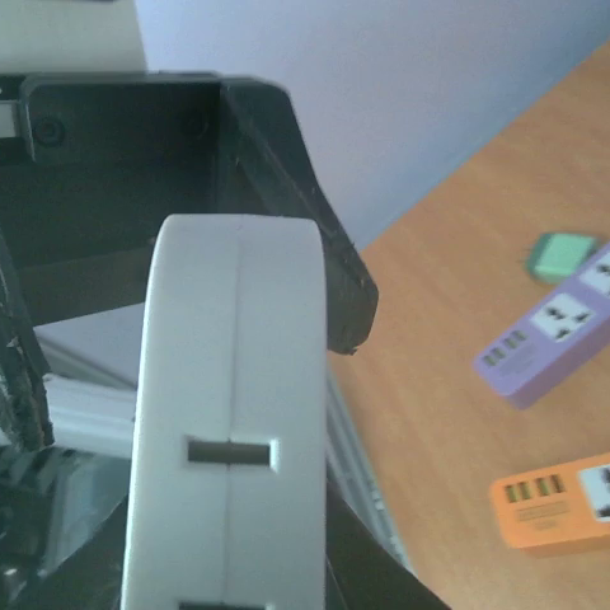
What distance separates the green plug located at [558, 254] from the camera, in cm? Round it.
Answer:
43 centimeters
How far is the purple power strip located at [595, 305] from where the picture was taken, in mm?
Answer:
383 millimeters
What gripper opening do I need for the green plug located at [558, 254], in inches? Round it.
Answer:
2 inches
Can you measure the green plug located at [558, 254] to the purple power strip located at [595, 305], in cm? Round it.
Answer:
6 centimeters
